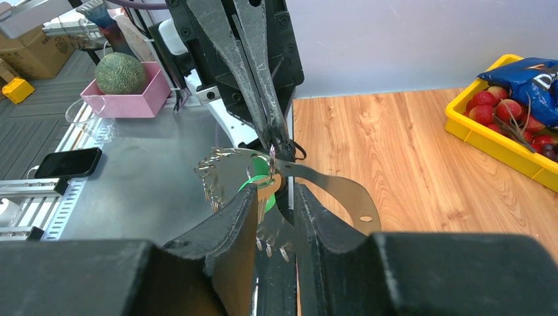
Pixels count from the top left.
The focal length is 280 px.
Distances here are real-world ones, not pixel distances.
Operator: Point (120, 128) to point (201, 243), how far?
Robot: about 30 in
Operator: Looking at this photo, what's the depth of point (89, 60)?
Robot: about 97 in
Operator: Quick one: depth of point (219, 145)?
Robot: about 25 in
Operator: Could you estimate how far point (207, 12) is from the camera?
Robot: about 6 in
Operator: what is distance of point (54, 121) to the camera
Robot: about 81 in
